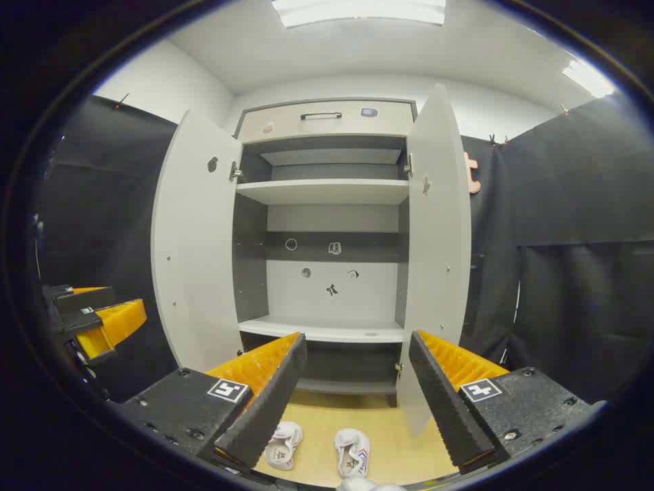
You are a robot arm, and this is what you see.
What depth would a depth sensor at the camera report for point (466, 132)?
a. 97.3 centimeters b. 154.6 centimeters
a.
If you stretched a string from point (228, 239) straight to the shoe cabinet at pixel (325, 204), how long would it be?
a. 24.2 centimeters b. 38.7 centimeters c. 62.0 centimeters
b.
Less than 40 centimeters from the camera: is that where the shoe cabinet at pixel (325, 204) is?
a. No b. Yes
a.
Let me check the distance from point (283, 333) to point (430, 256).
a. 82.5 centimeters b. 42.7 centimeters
b.
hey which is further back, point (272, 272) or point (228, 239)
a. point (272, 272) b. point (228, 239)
a.
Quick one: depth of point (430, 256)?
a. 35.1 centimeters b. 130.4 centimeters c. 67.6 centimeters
a.
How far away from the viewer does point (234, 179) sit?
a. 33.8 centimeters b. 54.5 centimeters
b.
